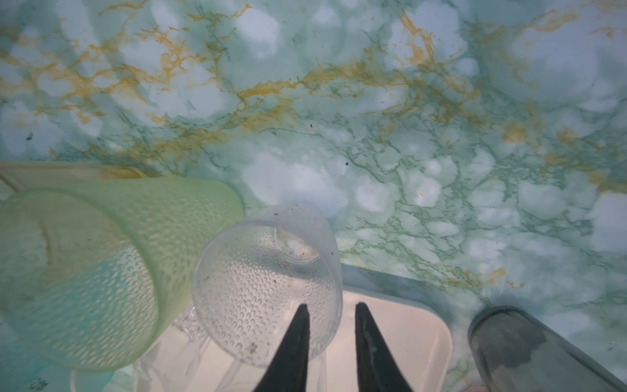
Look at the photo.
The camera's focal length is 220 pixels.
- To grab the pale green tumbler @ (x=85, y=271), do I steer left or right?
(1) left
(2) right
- 1
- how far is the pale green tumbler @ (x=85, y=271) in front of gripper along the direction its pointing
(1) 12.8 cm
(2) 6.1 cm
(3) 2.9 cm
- 3
